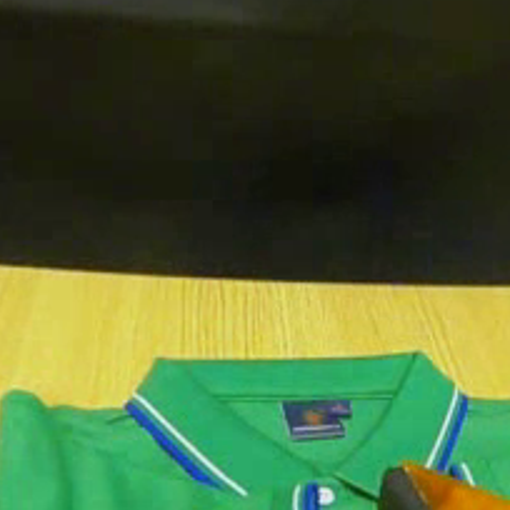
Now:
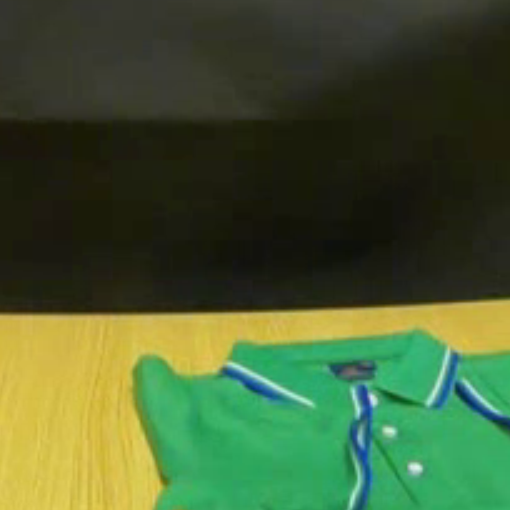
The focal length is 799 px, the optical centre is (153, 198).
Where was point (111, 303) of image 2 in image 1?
[24, 252]
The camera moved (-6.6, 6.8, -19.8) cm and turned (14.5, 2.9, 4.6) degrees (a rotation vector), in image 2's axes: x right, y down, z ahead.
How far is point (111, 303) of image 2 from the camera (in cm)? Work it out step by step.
In image 1: (24, 252)
Lens distortion: too large to triangulate
Estimated depth ~ 67.3 cm
